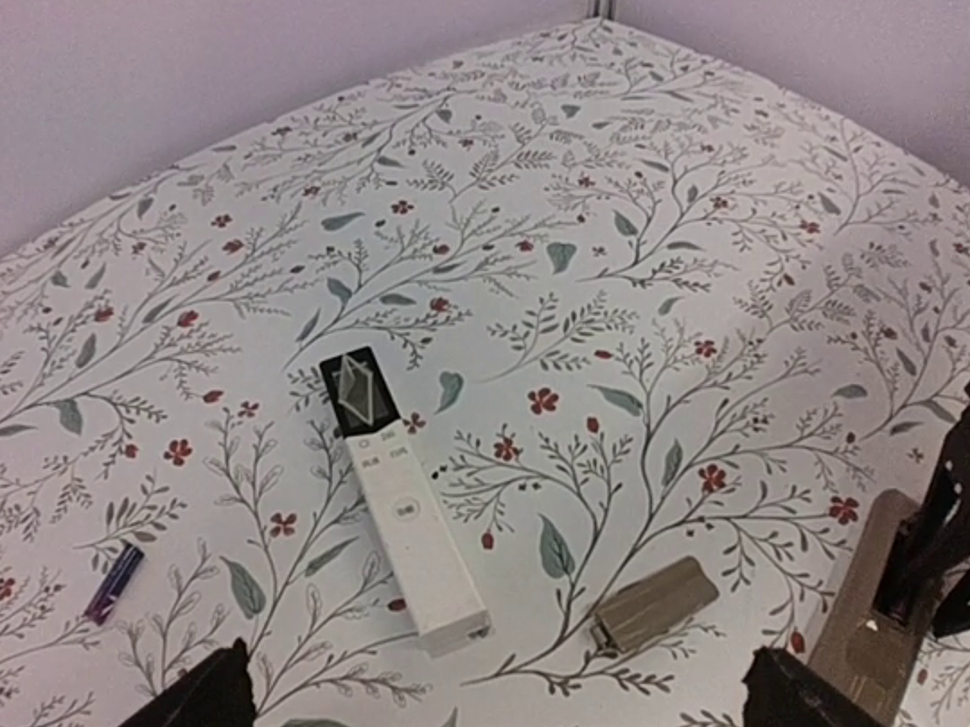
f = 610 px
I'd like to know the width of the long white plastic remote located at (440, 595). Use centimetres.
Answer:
2.7
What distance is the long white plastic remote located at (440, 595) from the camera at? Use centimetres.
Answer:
22.7
